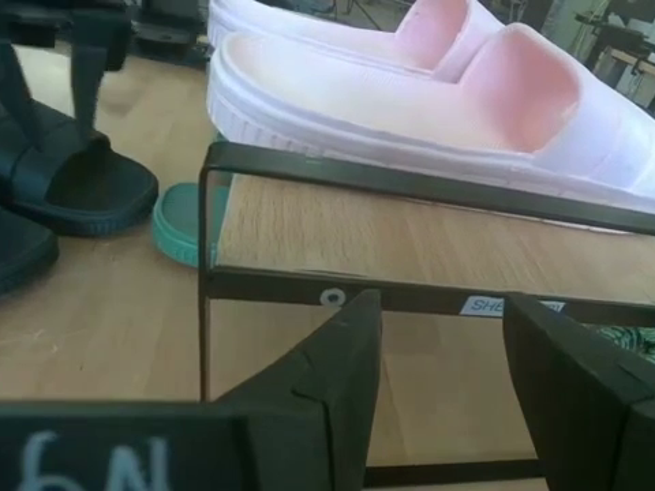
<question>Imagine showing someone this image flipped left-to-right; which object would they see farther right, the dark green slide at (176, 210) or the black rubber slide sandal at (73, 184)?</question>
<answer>the black rubber slide sandal</answer>
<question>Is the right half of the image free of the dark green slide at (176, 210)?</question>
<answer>yes</answer>
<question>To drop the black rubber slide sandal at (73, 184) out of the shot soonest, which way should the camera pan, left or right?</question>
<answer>right</answer>
